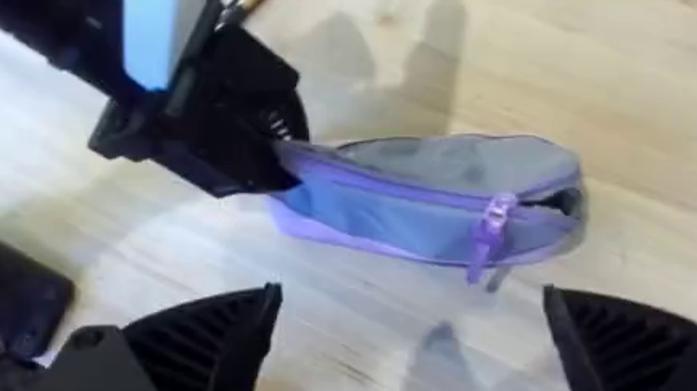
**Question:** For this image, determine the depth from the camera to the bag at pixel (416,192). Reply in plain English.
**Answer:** It's 0.344 m away.

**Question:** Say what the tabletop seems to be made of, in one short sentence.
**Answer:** The tabletop seems to be made of light-coloured wood.

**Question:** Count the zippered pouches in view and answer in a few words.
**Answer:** One zippered pouch.

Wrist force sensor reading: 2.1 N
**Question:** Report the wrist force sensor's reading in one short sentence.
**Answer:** The wrist force sensor reads 2.1 N.

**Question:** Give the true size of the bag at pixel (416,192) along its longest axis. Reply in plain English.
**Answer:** Maybe 0.214 m.

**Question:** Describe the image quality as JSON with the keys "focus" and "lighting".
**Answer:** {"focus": "slightly blurry", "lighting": "bright"}

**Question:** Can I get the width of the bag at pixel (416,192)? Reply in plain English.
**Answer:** About 0.083 m across.

